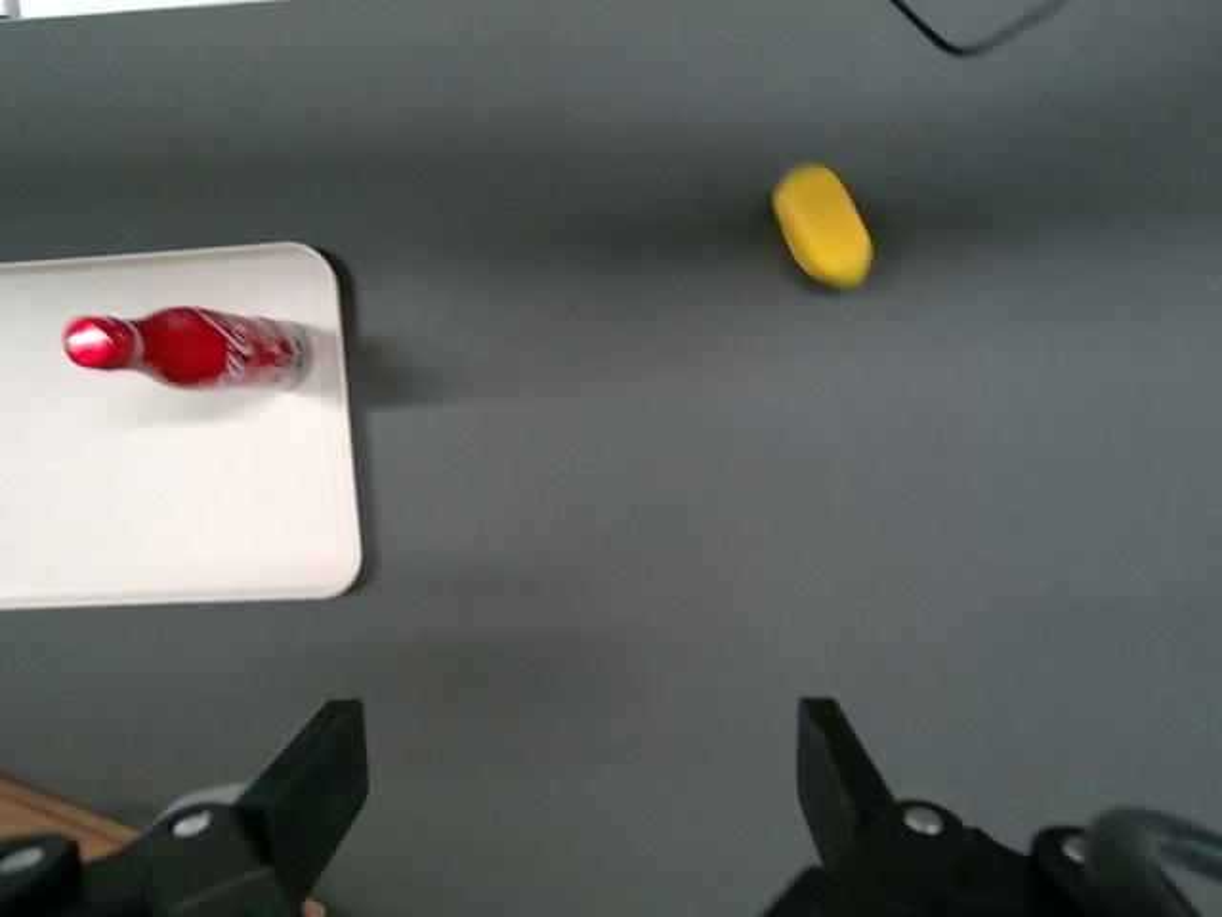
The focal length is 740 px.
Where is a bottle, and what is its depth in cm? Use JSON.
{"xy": [193, 348], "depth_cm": 43.3}
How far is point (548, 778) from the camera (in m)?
0.578
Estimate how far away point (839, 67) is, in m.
0.517
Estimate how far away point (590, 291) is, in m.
0.540
